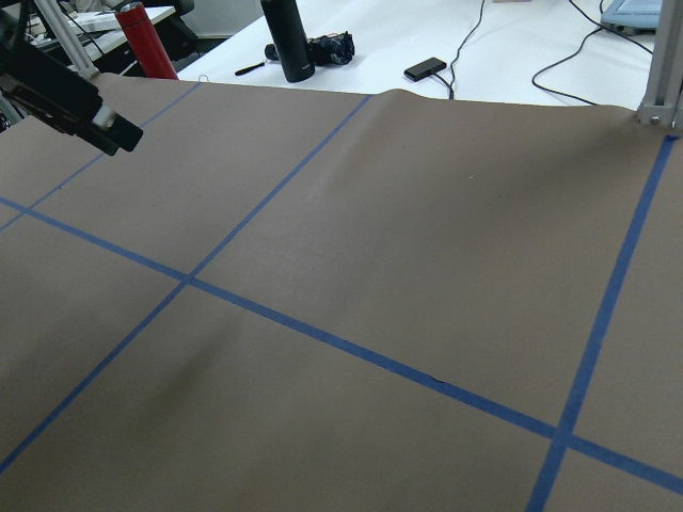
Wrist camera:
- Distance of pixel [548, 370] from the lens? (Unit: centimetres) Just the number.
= 36.9
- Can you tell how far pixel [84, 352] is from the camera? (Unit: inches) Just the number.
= 20.2
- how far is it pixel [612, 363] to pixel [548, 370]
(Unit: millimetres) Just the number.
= 45
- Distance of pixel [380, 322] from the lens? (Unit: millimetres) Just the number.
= 440
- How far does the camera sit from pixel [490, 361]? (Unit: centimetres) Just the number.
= 38.6
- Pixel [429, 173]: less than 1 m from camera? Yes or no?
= yes
